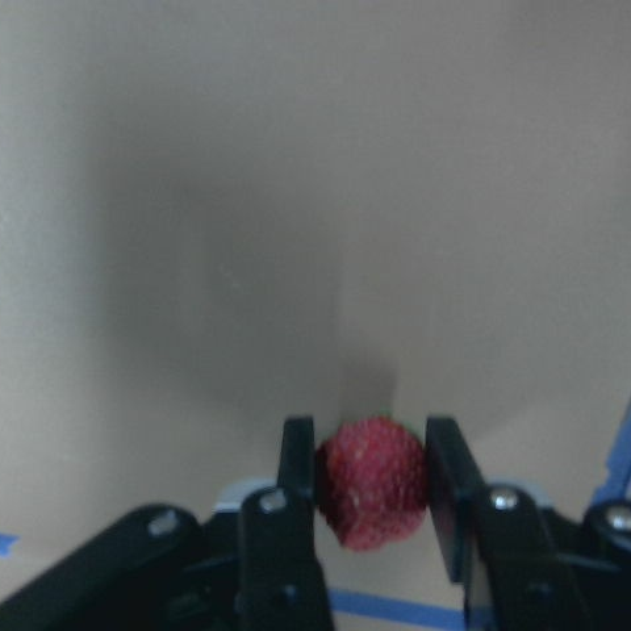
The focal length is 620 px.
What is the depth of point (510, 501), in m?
0.112
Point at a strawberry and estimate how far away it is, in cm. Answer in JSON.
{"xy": [371, 466], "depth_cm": 15.0}
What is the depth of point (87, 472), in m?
0.181
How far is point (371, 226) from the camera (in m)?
0.143
